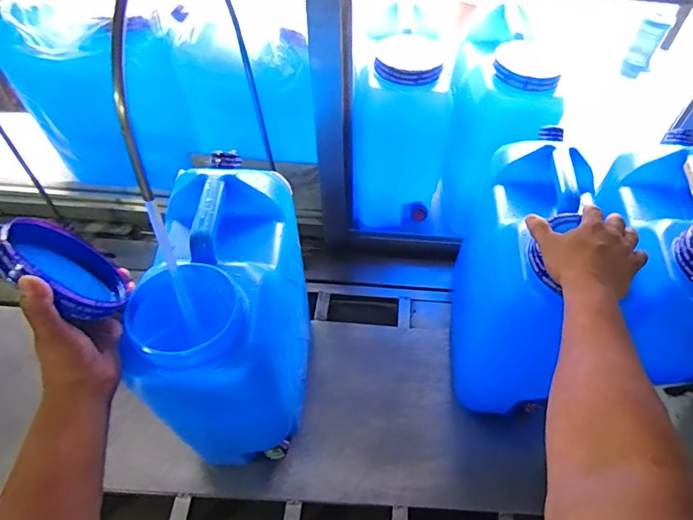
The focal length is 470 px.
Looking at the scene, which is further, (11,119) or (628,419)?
(11,119)

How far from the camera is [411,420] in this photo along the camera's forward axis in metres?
0.828

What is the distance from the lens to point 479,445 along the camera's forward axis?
0.790m

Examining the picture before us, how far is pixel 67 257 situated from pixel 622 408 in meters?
0.535

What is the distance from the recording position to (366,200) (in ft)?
3.320

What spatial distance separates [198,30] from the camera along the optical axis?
0.808m

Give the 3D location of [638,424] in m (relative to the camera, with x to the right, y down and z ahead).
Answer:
(0.201, 0.113, 0.301)

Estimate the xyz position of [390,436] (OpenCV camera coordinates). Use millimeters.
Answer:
(80, 309, 814)

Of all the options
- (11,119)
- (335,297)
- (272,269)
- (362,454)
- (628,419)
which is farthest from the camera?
(11,119)

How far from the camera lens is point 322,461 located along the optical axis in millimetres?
792

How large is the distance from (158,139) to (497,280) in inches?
29.24

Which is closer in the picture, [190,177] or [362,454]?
[190,177]

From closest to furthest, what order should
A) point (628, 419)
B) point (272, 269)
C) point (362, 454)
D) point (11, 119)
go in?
1. point (628, 419)
2. point (272, 269)
3. point (362, 454)
4. point (11, 119)

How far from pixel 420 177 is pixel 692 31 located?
69.1cm

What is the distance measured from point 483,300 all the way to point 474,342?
0.264 feet

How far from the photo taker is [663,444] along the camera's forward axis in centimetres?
28.5

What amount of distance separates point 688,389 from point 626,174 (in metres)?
0.327

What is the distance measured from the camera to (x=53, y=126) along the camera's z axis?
0.987 metres

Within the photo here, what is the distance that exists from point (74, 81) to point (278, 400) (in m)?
0.731

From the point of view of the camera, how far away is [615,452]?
0.295 m

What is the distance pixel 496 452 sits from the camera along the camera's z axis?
0.776 meters

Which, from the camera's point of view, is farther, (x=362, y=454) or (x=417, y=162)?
(x=417, y=162)

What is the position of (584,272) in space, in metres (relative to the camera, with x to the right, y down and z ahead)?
(0.244, 0.014, 0.456)
